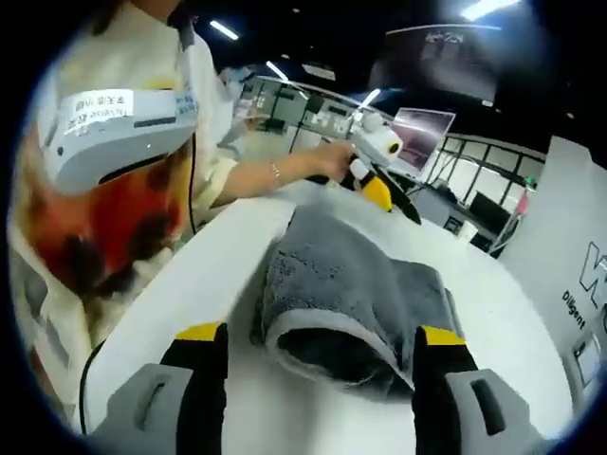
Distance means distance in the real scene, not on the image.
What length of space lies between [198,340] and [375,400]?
5.75 inches

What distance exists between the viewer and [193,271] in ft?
0.575

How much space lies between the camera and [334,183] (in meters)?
0.618

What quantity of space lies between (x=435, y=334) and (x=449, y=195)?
111.60 inches

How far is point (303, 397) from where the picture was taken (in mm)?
112

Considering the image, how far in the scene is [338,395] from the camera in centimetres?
12.0

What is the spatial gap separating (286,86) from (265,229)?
505.9 cm

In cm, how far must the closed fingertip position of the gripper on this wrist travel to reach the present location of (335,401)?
7.4

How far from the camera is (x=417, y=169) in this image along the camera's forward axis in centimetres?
52.0

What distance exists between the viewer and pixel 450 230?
1.839m

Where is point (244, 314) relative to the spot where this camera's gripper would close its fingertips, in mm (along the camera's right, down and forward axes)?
(-72, 14, 33)

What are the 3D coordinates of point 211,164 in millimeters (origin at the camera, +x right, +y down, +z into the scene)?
(-176, -124, 302)

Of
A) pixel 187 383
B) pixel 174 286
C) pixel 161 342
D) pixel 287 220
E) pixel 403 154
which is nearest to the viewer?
pixel 187 383

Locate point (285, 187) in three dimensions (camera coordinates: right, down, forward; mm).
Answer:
(-64, -113, 454)

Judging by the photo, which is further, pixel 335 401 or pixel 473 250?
pixel 473 250

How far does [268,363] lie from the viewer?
12.9 centimetres

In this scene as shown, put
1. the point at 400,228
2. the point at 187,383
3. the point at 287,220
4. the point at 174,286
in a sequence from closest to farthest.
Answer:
the point at 187,383, the point at 174,286, the point at 287,220, the point at 400,228

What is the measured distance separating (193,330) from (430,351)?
0.122 metres

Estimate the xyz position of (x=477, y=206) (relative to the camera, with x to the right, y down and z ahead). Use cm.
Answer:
(286.7, -51.9, 262.4)

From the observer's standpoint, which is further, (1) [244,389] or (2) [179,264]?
(2) [179,264]

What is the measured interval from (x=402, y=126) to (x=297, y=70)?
4.699m

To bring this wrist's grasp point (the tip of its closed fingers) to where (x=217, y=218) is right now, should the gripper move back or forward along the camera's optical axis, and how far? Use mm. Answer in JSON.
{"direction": "forward", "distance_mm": 138}

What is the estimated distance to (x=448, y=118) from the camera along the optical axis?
42.1 centimetres

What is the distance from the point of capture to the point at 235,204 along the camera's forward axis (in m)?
0.317

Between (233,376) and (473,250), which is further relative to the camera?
(473,250)

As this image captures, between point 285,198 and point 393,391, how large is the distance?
0.367 metres

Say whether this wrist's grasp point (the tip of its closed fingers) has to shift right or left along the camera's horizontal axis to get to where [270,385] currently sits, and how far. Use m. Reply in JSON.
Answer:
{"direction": "left", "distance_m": 0.042}
